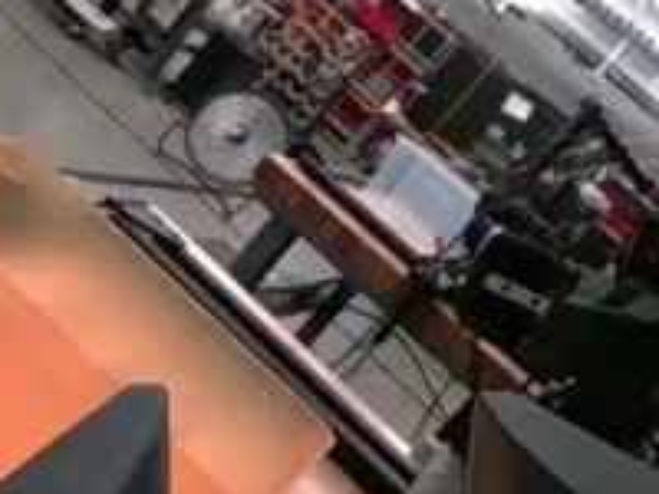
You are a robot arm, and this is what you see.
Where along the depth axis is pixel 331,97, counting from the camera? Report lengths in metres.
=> 4.844 m
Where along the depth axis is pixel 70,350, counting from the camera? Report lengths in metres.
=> 0.420 m
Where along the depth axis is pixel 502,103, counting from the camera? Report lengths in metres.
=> 4.833 m
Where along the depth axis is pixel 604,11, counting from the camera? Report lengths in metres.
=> 4.962 m
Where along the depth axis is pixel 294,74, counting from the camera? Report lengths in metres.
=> 4.861 m
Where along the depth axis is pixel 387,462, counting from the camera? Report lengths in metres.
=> 0.859 m
